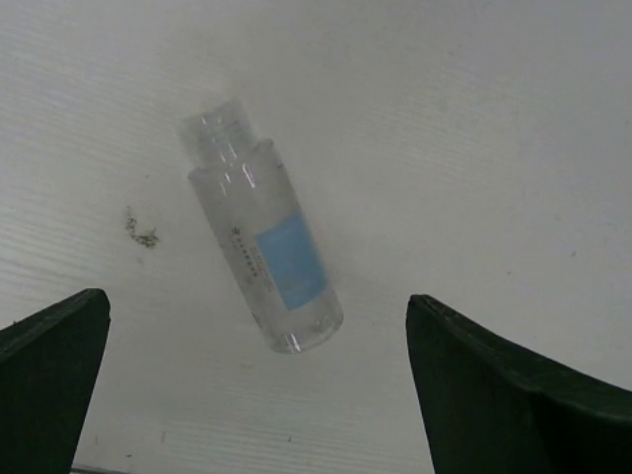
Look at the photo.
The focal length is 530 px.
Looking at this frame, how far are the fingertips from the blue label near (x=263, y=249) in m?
0.073 meters.
